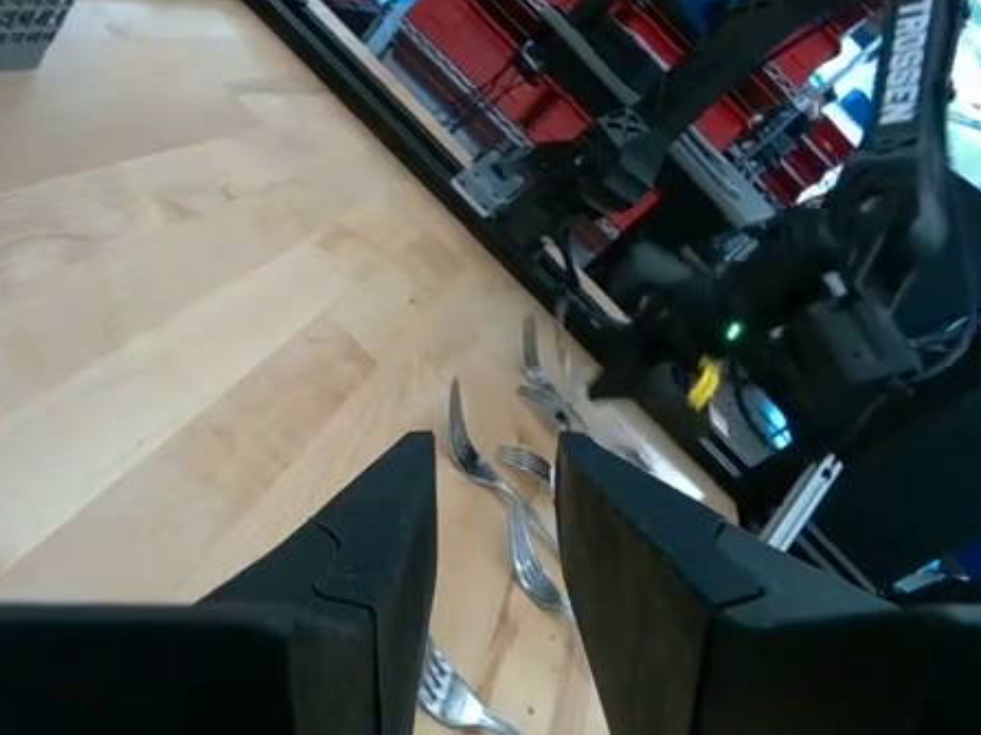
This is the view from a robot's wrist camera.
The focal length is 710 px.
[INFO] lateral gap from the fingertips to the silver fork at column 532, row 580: Right by 0.044 m
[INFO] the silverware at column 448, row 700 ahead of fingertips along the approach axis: 0.154 m
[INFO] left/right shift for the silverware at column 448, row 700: Left by 0.006 m
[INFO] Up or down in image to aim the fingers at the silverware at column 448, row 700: Down
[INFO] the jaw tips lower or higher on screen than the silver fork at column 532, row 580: Higher
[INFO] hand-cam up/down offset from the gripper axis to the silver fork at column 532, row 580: Down by 0.218 m
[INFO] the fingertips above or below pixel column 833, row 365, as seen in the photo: Below
